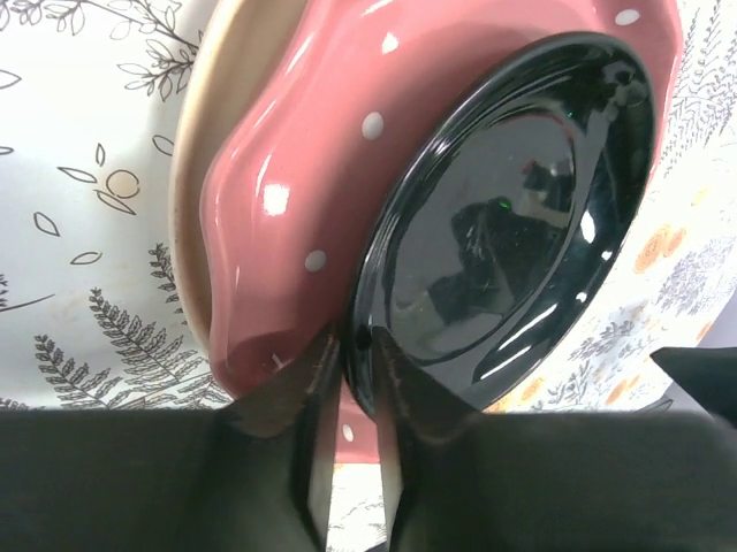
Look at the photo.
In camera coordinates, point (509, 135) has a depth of 151 mm.
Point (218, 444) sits 34 mm from the camera.
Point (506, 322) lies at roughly 198 mm from the camera.
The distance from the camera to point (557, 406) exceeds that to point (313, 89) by 290 mm.
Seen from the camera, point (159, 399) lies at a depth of 147 mm.
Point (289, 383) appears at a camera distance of 93 mm.
